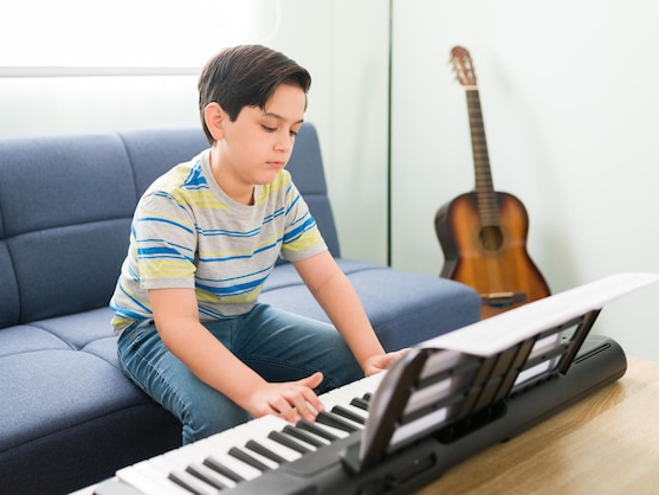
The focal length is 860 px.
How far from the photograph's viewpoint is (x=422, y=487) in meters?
1.07

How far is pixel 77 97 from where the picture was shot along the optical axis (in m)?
2.49

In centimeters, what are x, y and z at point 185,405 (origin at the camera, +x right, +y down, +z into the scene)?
(-25, 28, 151)

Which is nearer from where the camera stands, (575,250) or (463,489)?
(463,489)

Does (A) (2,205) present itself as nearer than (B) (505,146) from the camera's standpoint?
Yes

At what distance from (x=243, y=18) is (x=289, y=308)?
1.14 meters

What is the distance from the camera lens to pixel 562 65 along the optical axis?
9.28 feet

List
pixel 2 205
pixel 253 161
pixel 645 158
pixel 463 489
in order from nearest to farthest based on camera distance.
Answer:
pixel 463 489 < pixel 253 161 < pixel 2 205 < pixel 645 158

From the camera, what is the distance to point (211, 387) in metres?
1.53

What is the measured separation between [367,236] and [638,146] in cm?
113

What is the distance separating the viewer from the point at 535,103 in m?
2.92

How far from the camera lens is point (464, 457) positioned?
3.64ft

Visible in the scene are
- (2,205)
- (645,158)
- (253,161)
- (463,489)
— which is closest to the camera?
(463,489)

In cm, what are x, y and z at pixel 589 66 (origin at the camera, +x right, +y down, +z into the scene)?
(83, -57, 275)

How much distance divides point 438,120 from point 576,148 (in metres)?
0.59

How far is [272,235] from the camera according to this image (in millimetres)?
1728

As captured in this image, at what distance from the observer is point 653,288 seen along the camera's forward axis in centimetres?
272

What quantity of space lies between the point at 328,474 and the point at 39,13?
1.82 metres

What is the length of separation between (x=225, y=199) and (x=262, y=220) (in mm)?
95

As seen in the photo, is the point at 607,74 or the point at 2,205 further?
the point at 607,74

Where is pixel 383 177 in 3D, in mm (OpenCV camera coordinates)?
(217, -281, 3443)

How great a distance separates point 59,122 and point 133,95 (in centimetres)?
26

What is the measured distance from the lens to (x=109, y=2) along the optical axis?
2.49 m
